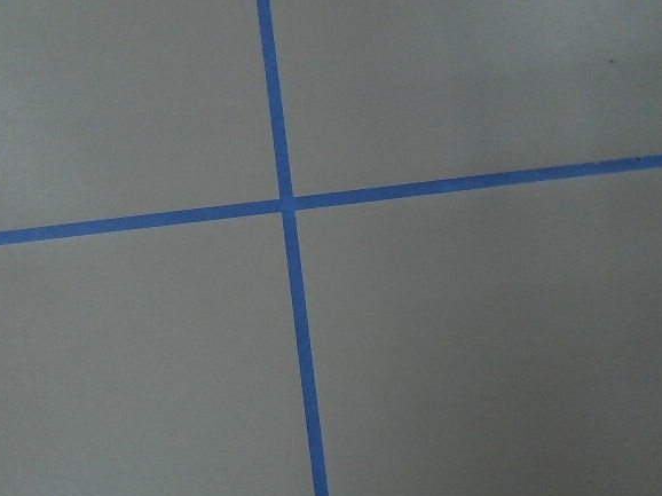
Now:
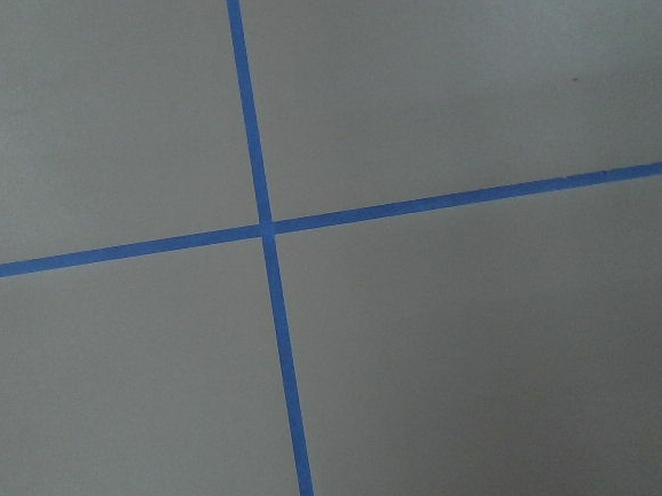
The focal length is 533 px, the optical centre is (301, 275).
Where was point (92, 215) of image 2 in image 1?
[106, 184]
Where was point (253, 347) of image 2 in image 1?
[269, 326]
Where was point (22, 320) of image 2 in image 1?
[31, 289]
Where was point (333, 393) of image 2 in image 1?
[350, 376]
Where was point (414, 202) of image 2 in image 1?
[440, 182]
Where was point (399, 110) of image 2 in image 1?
[428, 86]
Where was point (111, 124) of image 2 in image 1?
[129, 89]
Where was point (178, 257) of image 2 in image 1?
[194, 230]
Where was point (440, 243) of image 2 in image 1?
[466, 225]
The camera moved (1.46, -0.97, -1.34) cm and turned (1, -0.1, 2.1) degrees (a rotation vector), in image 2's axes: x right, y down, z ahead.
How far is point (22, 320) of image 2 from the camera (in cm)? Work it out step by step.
Match in image 1: (31, 289)
Lens distortion: small
With the camera's turn undone = (31, 289) rotated by (-1, 0.1, -2.1) degrees = (33, 308)
Disparity in y = 308 - 320 = -12 px
Pixels from centre = 308 - 275 = 33 px
Depth = (focal length * move down - pixels from centre * move ahead) / disparity = (533 * (-0.97) - 33 * (-1.34)) / (-12) = (-517.01 - (-44.22)) / (-12) = -472.79 / (-12) = 39.4 cm
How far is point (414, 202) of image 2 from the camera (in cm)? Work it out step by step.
Match in image 1: (440, 182)
Lens distortion: small
With the camera's turn undone = (440, 182) rotated by (-1, 0.1, -2.1) degrees = (437, 186)
Disparity in x = 437 - 414 = 23 px
Pixels from centre = 437 - 301 = 136 px
Depth = (focal length * move right - pixels from centre * move ahead) / disparity = (533 * 1.46 - 136 * (-1.34)) / 23 = (778.18 - (-182.24)) / 23 = 960.42 / 23 = 41.8 cm
